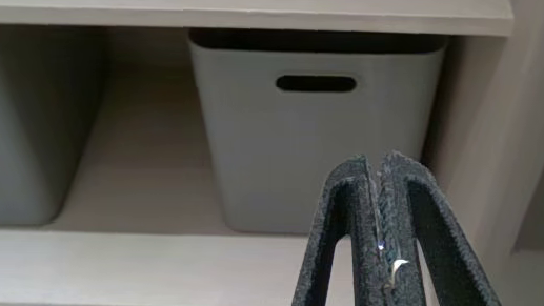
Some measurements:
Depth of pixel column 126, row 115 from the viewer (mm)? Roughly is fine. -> 1023 mm or so.
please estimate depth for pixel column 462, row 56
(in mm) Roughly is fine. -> Somewhere near 656 mm.
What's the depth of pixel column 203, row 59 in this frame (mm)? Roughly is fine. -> I'd say 662 mm.
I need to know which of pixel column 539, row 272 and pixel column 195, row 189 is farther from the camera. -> It's pixel column 195, row 189.
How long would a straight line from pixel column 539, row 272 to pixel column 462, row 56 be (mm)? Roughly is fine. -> Approximately 282 mm.
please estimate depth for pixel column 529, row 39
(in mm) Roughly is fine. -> The camera is 466 mm from pixel column 529, row 39.
